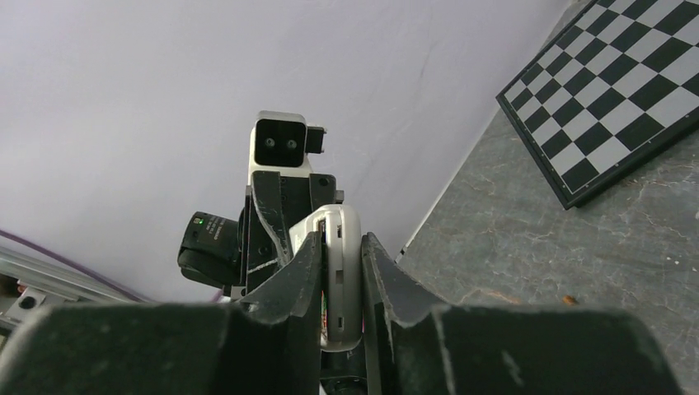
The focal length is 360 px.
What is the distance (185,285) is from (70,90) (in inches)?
16.35

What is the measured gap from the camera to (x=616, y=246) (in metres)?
0.368

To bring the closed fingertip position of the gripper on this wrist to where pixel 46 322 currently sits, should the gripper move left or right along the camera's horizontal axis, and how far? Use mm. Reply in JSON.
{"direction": "left", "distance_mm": 27}

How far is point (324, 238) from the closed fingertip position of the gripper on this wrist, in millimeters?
17

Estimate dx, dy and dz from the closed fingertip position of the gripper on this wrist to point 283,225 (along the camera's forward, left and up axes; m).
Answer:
(0.080, 0.040, -0.001)

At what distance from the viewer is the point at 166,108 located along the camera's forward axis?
2.075 ft

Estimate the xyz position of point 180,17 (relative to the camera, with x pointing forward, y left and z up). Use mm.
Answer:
(593, 280, 304)

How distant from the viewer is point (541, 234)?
45.5cm

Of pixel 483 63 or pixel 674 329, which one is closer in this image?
pixel 674 329

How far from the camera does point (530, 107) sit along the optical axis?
557 millimetres

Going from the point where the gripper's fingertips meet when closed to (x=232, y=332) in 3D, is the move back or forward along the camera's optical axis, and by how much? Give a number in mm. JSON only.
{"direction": "back", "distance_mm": 114}

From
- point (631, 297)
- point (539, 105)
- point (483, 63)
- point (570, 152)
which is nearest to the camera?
point (631, 297)

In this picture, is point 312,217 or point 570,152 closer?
point 312,217

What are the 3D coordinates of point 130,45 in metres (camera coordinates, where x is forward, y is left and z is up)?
(0.592, 0.364, 0.257)

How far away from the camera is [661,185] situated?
357 millimetres

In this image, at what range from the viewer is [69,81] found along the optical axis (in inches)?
23.29

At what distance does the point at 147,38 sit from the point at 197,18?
0.090m

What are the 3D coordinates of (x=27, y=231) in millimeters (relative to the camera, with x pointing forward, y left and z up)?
(655, 593, -61)

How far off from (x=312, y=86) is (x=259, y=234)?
0.474 meters

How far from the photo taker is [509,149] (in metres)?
0.588

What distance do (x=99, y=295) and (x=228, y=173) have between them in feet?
1.148

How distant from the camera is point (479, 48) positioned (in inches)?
27.69

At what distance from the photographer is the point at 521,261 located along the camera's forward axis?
0.463 metres

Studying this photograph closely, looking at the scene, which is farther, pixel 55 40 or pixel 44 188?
pixel 44 188

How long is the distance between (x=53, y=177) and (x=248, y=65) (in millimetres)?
404

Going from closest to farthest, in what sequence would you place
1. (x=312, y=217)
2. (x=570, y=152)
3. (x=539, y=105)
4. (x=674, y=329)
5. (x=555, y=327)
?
(x=555, y=327) < (x=312, y=217) < (x=674, y=329) < (x=570, y=152) < (x=539, y=105)

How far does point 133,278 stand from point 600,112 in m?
0.845
